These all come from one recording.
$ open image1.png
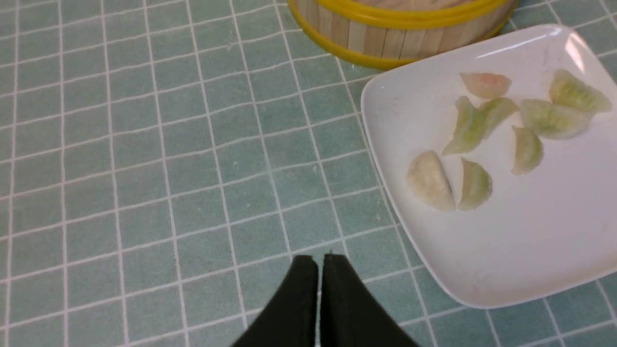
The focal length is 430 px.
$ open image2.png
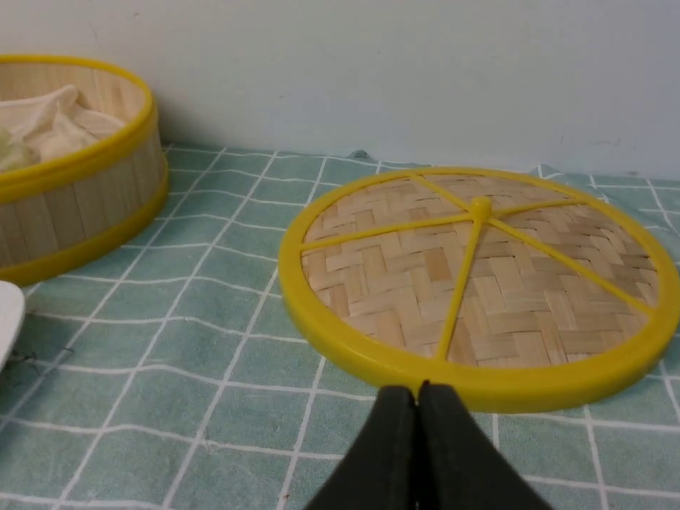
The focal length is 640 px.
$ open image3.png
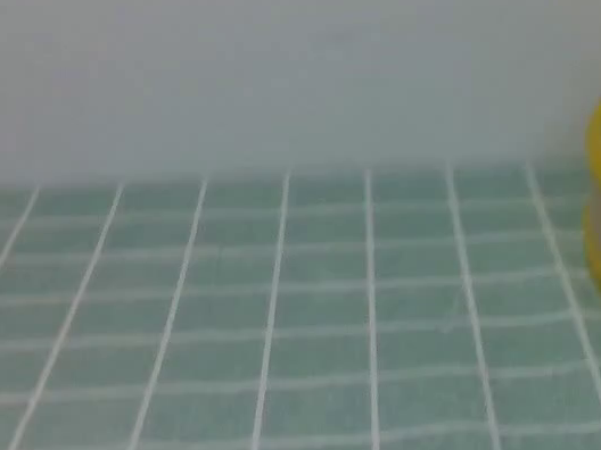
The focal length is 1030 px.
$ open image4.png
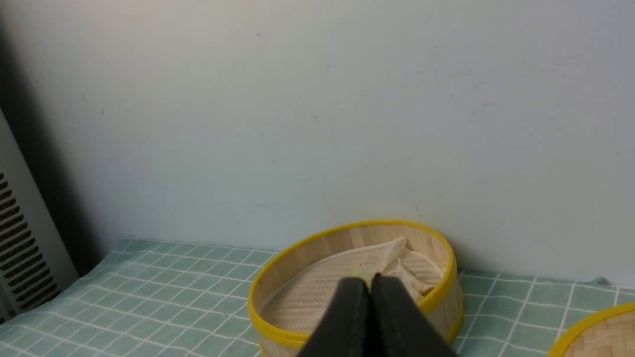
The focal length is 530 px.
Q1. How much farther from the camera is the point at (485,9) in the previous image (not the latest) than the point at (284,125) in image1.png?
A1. 14.3 cm

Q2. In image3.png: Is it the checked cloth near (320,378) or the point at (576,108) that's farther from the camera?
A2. the point at (576,108)

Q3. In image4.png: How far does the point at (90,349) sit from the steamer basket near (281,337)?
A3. 35.7 cm

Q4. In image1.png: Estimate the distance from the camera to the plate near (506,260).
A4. 36.2 cm

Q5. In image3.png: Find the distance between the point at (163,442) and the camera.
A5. 41.4 cm

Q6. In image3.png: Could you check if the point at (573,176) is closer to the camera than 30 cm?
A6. no

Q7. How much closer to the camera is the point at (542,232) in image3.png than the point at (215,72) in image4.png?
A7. 29.4 cm

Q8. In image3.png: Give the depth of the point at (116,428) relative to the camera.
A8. 42.5 cm

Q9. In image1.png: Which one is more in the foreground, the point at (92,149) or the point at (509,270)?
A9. the point at (509,270)

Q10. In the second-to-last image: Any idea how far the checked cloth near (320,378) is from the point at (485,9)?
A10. 24.6 cm

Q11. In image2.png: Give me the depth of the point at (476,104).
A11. 54.5 cm

